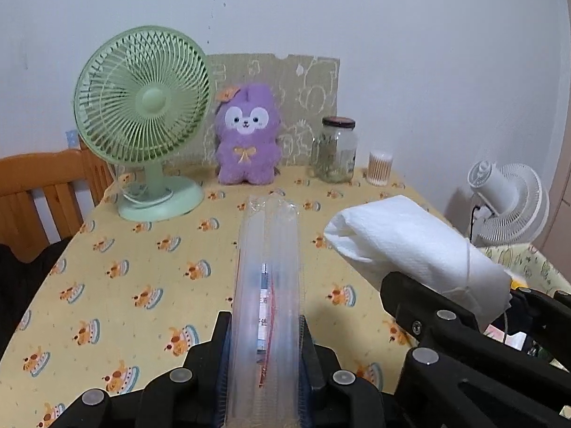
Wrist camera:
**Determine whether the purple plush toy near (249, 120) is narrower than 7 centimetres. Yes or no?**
no

